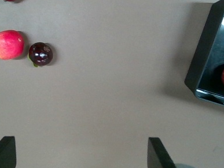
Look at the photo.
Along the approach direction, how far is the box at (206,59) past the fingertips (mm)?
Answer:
332 millimetres
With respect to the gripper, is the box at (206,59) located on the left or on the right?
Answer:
Right
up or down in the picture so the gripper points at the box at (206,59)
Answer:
Up
